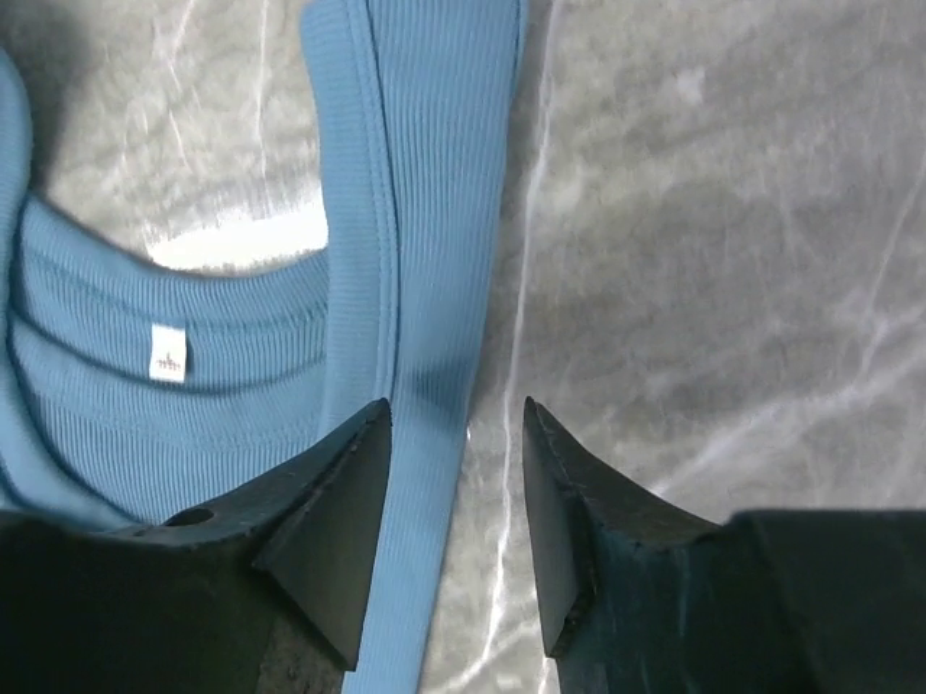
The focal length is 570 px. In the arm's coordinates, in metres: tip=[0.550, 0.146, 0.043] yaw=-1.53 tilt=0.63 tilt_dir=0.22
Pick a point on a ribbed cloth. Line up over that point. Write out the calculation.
Ribbed cloth: at (378, 317)
Spot straight below the gripper: (461, 397)
Gap right in the picture ~ -0.022 m
Gap up in the picture ~ 0.023 m
Picture right, in the arm's axes = (cos(yaw), sin(yaw)) = (cos(-1.53), sin(-1.53)) = (0.041, -0.999)
Picture up, in the arm's axes = (-sin(yaw), cos(yaw)) = (0.999, 0.041)
Move = gap right * picture right + gap up * picture up = -0.022 * (0.041, -0.999) + 0.023 * (0.999, 0.041) = (0.022, 0.023) m
New position = tip + move = (0.550, 0.146) + (0.022, 0.023) = (0.572, 0.169) m
Distance to move = sqrt(0.022**2 + 0.023**2) = 0.032 m
Already lined up (within 0.02 m)? 0.032 >= 0.02, so no
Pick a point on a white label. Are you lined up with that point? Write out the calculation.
White label: at (168, 340)
Spot straight below the gripper: (461, 397)
Gap right in the picture ~ -0.091 m
Gap up in the picture ~ 0.013 m
Picture right, in the arm's axes = (cos(yaw), sin(yaw)) = (cos(-1.53), sin(-1.53)) = (0.041, -0.999)
Picture up, in the arm's axes = (-sin(yaw), cos(yaw)) = (0.999, 0.041)
Move = gap right * picture right + gap up * picture up = -0.091 * (0.041, -0.999) + 0.013 * (0.999, 0.041) = (0.009, 0.091) m
New position = tip + move = (0.550, 0.146) + (0.009, 0.091) = (0.559, 0.237) m
Distance to move = sqrt(0.009**2 + 0.091**2) = 0.091 m
Lined up (within 0.02 m)? 0.091 >= 0.02, so no
